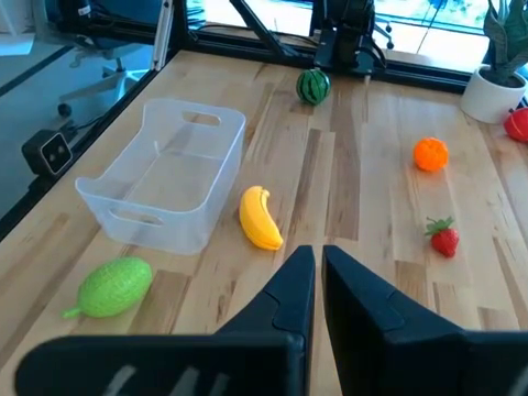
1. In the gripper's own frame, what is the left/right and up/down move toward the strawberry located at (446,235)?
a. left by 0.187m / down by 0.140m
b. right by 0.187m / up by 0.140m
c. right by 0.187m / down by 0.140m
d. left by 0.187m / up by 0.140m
c. right by 0.187m / down by 0.140m
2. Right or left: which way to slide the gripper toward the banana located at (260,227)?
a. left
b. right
a. left
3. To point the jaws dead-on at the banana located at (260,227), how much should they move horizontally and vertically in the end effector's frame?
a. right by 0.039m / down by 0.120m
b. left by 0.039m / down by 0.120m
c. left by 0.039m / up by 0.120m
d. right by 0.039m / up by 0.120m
b. left by 0.039m / down by 0.120m
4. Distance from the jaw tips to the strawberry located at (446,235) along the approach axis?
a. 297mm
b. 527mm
a. 297mm
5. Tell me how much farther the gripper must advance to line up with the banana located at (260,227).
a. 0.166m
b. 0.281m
b. 0.281m
